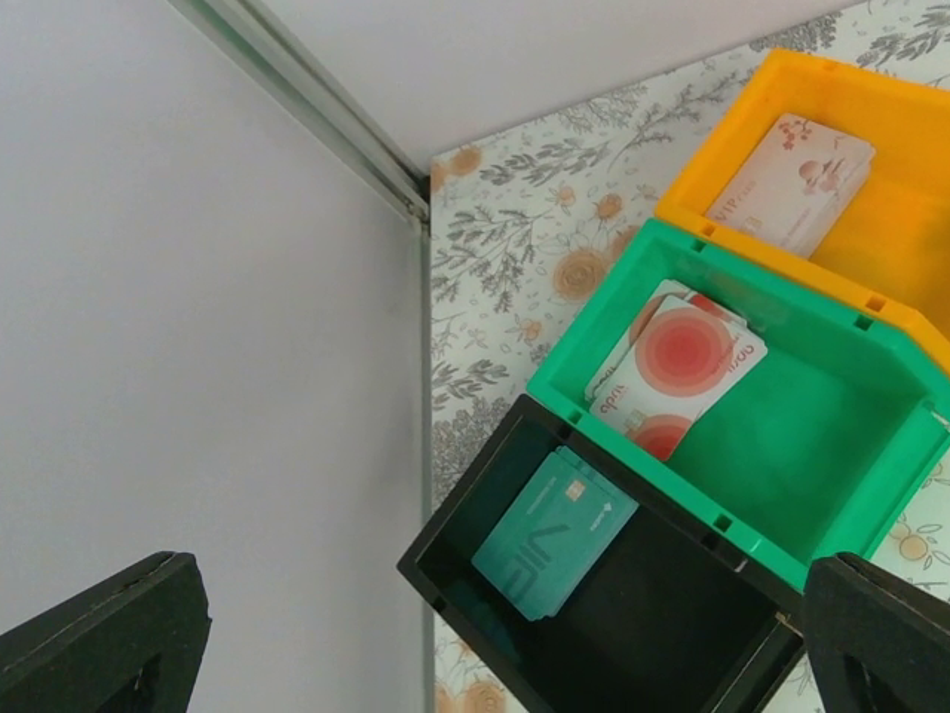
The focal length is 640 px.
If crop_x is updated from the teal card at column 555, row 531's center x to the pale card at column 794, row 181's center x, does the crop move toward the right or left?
Right.
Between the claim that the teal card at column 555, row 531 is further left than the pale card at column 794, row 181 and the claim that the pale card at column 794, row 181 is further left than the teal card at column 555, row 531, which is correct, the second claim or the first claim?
The first claim.
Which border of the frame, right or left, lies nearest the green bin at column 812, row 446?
Right.
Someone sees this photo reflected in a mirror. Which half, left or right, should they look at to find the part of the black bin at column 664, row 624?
Left.
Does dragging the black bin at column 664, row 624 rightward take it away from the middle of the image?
Yes.
